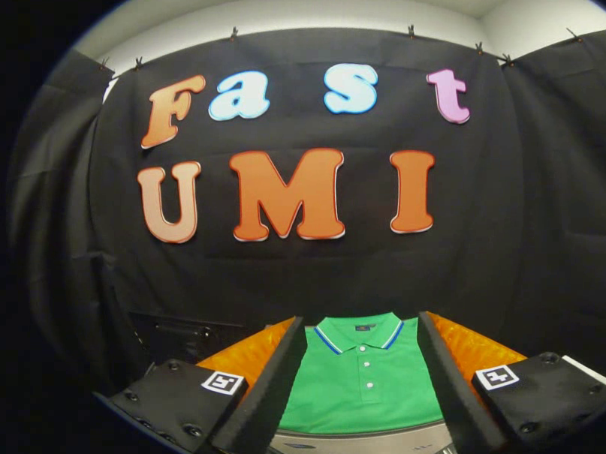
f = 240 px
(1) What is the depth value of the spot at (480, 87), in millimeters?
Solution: Approximately 643 millimeters.
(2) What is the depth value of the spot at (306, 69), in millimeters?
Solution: Approximately 692 millimeters.
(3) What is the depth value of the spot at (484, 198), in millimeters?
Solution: Approximately 717 millimeters.
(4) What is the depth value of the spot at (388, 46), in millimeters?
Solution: Approximately 652 millimeters.
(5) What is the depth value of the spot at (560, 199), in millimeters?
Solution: Approximately 525 millimeters.
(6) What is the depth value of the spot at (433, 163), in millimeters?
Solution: Approximately 712 millimeters.
